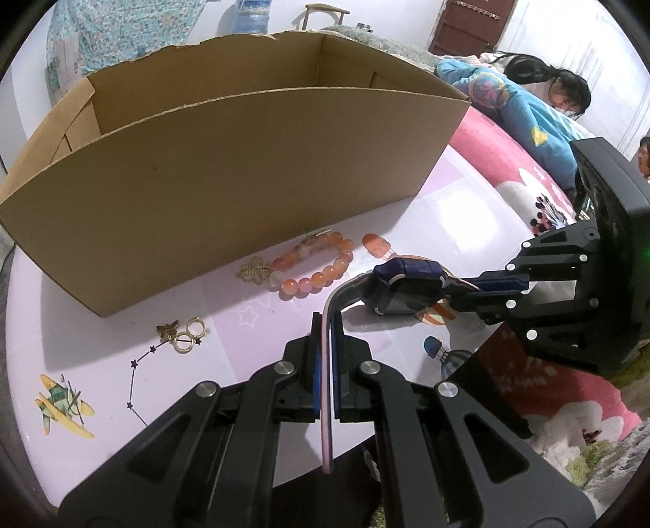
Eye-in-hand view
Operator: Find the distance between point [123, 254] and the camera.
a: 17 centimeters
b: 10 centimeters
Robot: b: 10 centimeters
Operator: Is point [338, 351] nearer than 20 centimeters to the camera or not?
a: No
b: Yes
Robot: b: Yes
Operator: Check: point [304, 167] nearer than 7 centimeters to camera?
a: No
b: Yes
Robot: a: No
